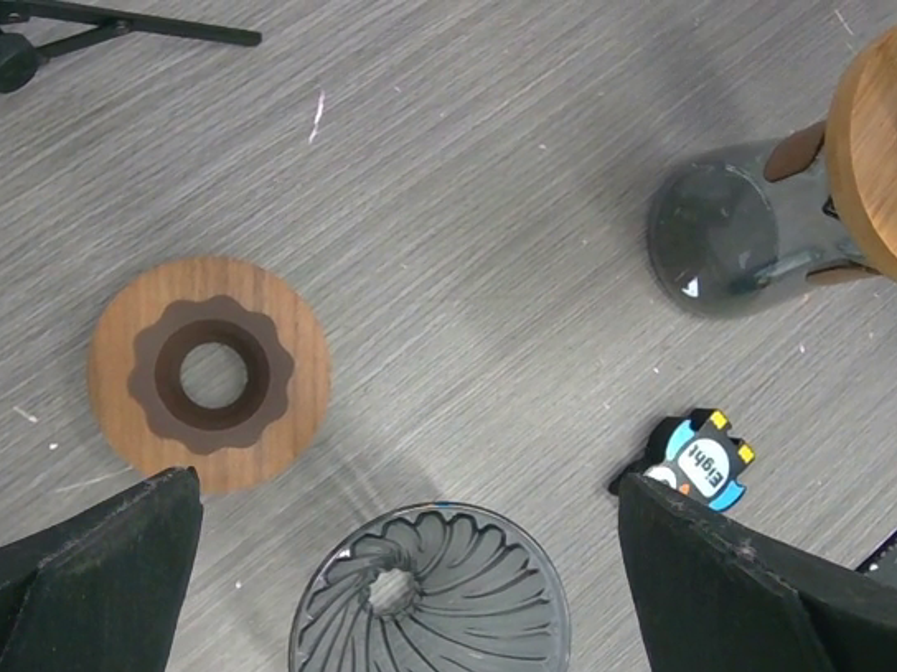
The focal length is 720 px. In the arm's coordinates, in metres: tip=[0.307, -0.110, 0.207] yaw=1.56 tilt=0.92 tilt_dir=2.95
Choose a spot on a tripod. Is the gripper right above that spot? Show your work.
Tripod: pixel (4, 56)
Going straight down, the gripper lands at: (319, 447)
Gap right in the picture ~ -0.117 m
Gap up in the picture ~ 0.140 m
Picture right, in the arm's axes = (cos(yaw), sin(yaw)) = (cos(1.56), sin(1.56)) = (0.011, 1.000)
Picture up, in the arm's axes = (-sin(yaw), cos(yaw)) = (-1.000, 0.011)
Move = gap right * picture right + gap up * picture up = -0.117 * (0.011, 1.000) + 0.140 * (-1.000, 0.011) = (-0.141, -0.115) m
Target = tip + move = (0.307, -0.110) + (-0.141, -0.115) = (0.166, -0.225) m
Distance to move = sqrt((-0.141)**2 + (-0.115)**2) = 0.182 m
Lined up (within 0.02 m)? 0.182 >= 0.02, so no
